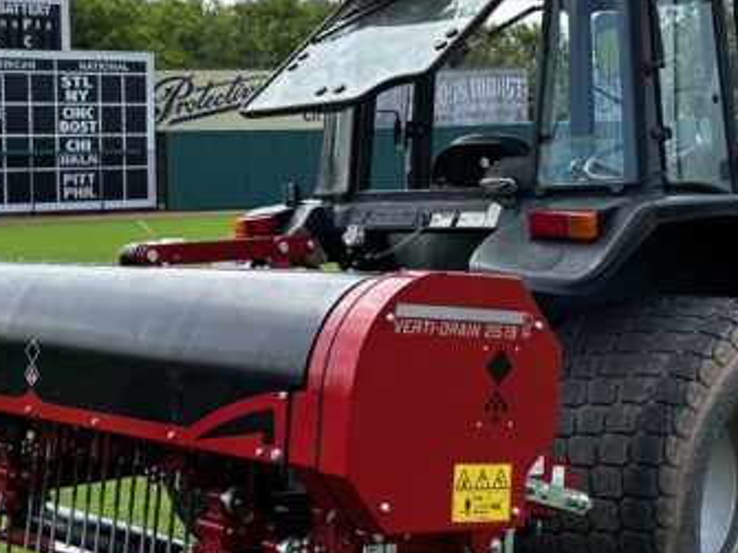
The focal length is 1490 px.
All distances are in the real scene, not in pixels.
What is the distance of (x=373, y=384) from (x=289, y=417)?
0.19m

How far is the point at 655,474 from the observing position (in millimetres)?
3413

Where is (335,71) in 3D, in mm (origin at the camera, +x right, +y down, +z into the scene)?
(-89, -550, 4034)

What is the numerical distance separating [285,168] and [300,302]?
3125cm

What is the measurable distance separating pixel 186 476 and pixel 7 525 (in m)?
1.01

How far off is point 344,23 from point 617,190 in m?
0.95

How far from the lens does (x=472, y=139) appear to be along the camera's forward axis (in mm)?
4418

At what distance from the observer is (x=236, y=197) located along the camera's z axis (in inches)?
1328

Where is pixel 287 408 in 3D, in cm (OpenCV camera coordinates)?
(-16, 26, 294)

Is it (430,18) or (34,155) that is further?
(34,155)

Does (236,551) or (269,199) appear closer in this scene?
(236,551)

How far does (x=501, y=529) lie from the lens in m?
3.15

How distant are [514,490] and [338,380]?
20.7 inches

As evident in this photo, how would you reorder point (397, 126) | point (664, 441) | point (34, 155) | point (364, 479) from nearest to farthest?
point (364, 479) → point (664, 441) → point (397, 126) → point (34, 155)

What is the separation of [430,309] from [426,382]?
14 cm

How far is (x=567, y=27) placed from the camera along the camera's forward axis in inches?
158

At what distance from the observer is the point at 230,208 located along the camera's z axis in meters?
34.0

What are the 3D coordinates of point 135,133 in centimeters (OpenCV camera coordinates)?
(-487, -299, 3133)

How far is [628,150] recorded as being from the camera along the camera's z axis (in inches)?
155

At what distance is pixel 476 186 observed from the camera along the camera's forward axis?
14.2 ft

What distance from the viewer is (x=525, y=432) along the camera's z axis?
3.15 metres

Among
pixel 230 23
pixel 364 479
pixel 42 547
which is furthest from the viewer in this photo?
pixel 230 23
